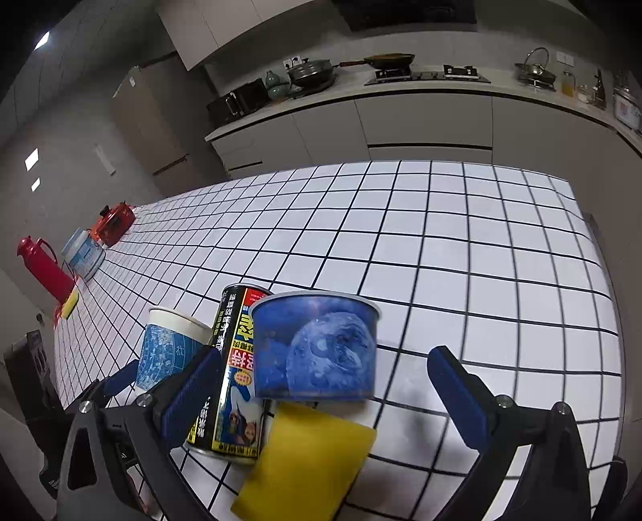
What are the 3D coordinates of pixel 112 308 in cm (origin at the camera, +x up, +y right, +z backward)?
(-6.3, -42.2, -35.7)

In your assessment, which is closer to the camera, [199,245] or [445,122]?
[199,245]

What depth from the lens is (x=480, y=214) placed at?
21.3cm

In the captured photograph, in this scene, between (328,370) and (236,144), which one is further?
(236,144)

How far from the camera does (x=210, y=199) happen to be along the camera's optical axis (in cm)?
46.1

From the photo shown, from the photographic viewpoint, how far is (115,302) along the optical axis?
36.4 cm

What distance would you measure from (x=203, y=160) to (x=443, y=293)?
2.277 meters

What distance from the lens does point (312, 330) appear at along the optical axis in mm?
114

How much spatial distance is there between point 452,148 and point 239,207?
131.4cm

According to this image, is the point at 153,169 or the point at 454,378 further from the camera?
the point at 153,169

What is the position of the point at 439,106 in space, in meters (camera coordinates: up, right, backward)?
(0.896, 0.613, -0.964)

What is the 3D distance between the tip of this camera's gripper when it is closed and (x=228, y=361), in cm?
6.7

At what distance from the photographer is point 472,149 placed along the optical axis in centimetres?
107.6

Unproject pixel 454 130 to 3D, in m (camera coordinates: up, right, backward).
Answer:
(0.805, 0.719, -1.040)

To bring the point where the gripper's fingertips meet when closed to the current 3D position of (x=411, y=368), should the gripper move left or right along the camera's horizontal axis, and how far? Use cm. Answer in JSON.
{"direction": "right", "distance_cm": 5.9}

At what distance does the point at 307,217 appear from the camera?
0.297 metres

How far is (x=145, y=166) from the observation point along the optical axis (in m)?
1.925

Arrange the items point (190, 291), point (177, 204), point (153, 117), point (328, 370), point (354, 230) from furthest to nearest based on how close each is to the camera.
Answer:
point (153, 117) → point (177, 204) → point (190, 291) → point (354, 230) → point (328, 370)

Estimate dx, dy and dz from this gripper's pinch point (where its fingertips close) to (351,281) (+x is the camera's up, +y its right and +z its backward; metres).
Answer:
(0.033, 0.024, -0.086)

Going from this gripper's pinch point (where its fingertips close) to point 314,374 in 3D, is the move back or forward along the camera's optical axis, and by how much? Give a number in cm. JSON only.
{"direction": "back", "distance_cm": 2.3}

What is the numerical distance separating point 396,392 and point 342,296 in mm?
81

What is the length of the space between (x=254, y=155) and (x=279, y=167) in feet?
0.741

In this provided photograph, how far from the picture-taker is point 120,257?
50.3 cm

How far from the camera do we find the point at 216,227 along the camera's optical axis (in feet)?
1.197

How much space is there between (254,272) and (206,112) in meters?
2.331

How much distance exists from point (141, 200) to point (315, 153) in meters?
1.998

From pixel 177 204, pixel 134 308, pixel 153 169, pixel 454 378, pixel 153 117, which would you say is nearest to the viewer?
pixel 454 378
